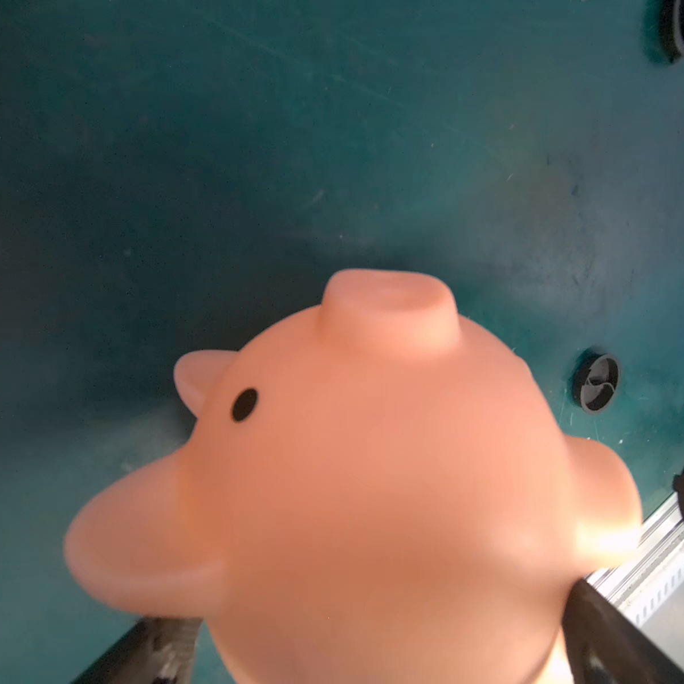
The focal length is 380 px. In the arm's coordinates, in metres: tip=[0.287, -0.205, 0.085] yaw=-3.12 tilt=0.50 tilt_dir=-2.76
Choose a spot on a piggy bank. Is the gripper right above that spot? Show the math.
Piggy bank: pixel (360, 445)
Going straight down, the gripper lands at: (301, 438)
Gap right in the picture ≈ -0.008 m, ignoring height (the point only appears right of the landing spot because of the viewpoint)
Gap up in the picture ≈ 0.039 m
Picture right, in the arm's axes = (cos(yaw), sin(yaw)) = (cos(-3.12), sin(-3.12)) = (-1.000, -0.022)
Picture up, in the arm's axes = (-sin(yaw), cos(yaw)) = (0.022, -1.000)
Move = gap right × picture right + gap up × picture up = -0.008 × (-1.000, -0.022) + 0.039 × (0.022, -1.000) = (0.009, -0.039) m
Target = tip + move = (0.287, -0.205) + (0.009, -0.039) = (0.296, -0.244) m
Distance to move = √(0.009² + (-0.039)²) = 0.040 m
Lined up (within 0.02 m)? 0.040 ≥ 0.02, so no
